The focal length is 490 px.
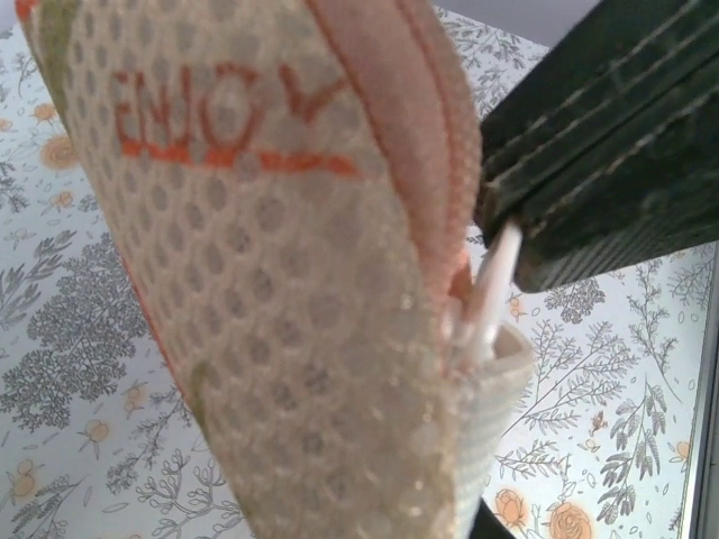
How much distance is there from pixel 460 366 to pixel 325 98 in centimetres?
2.8

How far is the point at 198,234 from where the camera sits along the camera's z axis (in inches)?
2.28

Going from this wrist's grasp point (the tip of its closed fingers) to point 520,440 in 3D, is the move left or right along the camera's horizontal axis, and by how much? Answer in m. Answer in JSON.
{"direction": "right", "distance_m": 0.105}

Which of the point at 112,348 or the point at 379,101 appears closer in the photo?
the point at 379,101

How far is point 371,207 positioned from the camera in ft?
0.146

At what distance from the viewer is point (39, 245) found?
378 mm

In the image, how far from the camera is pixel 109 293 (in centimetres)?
36.2

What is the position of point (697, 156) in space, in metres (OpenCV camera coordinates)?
(0.028, -0.009, 0.038)

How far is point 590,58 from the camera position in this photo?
4.5 cm

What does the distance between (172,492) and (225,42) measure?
0.314 metres

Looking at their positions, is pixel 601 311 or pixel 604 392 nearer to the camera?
pixel 604 392

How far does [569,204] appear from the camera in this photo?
1.74 inches

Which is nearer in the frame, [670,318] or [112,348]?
[112,348]

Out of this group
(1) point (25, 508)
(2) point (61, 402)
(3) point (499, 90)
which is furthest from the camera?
(3) point (499, 90)

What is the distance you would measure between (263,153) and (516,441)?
327mm

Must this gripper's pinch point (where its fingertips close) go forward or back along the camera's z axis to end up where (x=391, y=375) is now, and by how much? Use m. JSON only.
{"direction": "back", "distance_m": 0.048}

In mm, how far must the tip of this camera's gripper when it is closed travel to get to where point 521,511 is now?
261

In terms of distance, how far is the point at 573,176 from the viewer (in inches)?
1.74

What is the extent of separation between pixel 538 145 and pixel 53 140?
487 mm

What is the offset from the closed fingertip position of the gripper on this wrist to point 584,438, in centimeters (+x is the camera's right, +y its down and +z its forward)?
(15.1, 8.2, 23.4)

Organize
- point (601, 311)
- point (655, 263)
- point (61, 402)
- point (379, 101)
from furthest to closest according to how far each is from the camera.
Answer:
point (655, 263)
point (601, 311)
point (61, 402)
point (379, 101)

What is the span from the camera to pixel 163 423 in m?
0.319

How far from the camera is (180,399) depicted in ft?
1.076

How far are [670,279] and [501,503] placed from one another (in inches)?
9.39

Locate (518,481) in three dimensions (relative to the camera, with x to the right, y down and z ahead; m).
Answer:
(0.104, 0.138, 0.313)

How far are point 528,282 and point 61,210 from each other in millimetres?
429

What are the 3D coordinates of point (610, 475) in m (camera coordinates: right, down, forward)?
(0.168, 0.138, 0.318)
